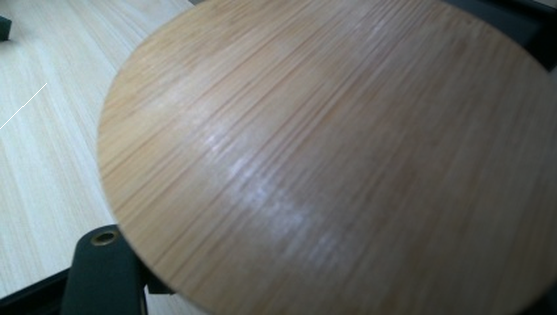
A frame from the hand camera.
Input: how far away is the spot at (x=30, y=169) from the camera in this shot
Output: Approximately 6.6 inches.
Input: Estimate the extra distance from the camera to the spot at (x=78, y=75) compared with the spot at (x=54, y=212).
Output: Estimated 2.3 inches.
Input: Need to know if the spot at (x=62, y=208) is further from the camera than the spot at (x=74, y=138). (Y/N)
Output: N.
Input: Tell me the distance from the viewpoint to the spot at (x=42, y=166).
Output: It's about 6.6 inches away.
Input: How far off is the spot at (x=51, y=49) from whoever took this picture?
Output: Around 9.0 inches.
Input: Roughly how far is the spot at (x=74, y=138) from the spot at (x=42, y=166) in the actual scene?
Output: They're about 0.9 inches apart.
